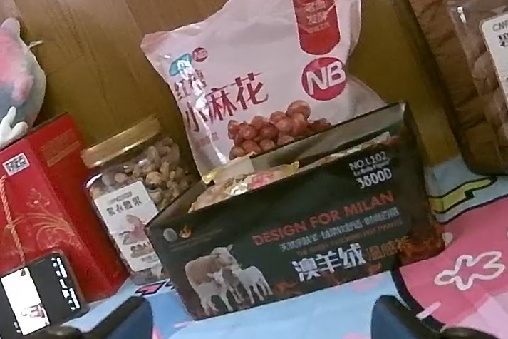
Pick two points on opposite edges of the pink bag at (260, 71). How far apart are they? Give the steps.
Actual size ≈ 19.8 cm
Edge pixels: (180, 110), (359, 25)
Apparent size = √((359 - 180)² + (110 - 25)²) = 198 px
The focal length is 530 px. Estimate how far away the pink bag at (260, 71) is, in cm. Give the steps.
Distance = focal length × actual size / apparent size = 530 × 19.8 / 198 = 53.0 cm
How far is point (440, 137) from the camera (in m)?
0.523
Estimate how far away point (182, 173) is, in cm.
55.0
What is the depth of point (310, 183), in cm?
34.0
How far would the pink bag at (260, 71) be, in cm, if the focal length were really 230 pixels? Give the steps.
Distance = focal length × actual size / apparent size = 230 × 19.8 / 198 = 23.0 cm
